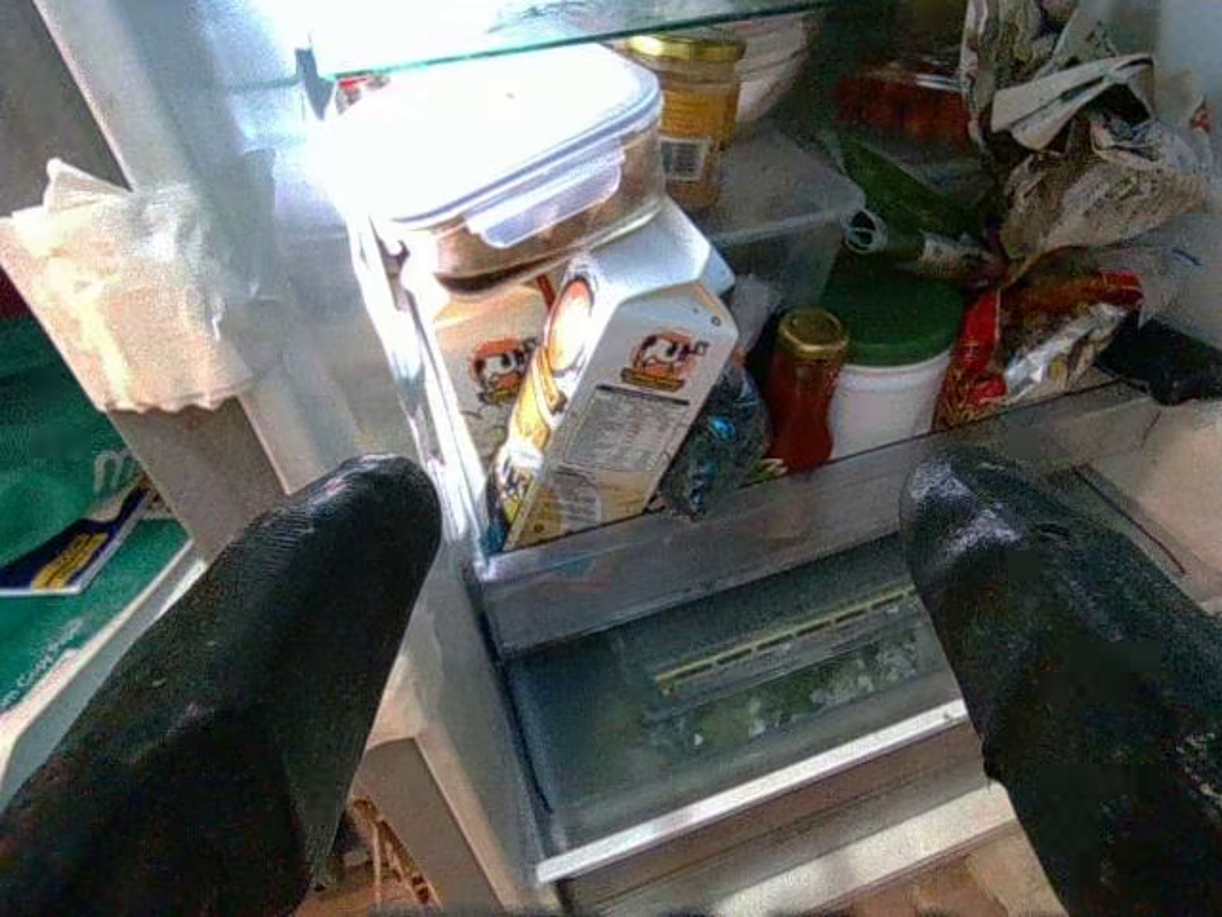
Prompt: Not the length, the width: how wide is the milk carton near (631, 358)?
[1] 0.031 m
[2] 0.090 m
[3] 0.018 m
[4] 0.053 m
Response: 2

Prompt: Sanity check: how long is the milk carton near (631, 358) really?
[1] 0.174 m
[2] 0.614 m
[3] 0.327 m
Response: 1

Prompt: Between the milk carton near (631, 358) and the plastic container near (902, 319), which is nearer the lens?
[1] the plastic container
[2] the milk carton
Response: 2

